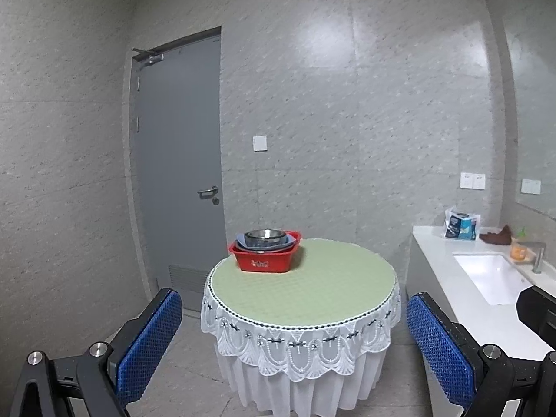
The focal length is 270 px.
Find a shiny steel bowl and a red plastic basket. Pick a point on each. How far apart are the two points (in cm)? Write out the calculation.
Shiny steel bowl: pixel (259, 237), depth ≈ 92.5 cm
Red plastic basket: pixel (279, 261), depth ≈ 85.4 cm
Difference in the image plane ≈ 9.7 cm
Depth difference = 92.5 − 85.4 = 7.1 cm
Distance = √(difference in the image plane² + depth difference²) = √(9.7² + 7.1²) = 12.0 cm
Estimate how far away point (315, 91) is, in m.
1.463
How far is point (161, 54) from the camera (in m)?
1.717
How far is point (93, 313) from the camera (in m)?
1.588
